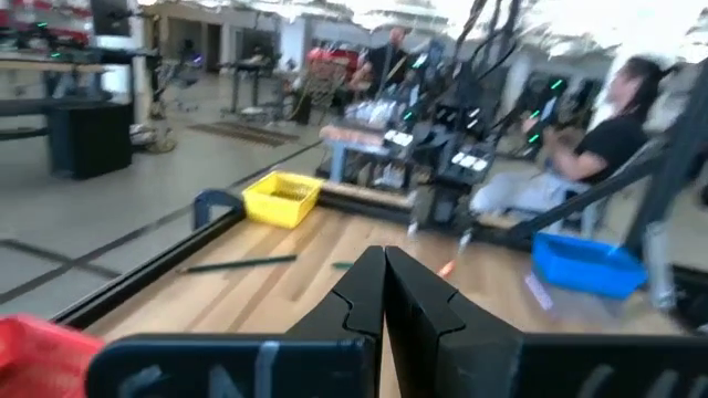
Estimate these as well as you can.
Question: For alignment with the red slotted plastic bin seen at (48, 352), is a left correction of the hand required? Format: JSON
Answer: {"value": true}

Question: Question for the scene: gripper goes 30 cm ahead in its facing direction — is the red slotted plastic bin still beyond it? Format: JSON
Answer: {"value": false}

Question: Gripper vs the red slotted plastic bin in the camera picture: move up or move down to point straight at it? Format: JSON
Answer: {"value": "down"}

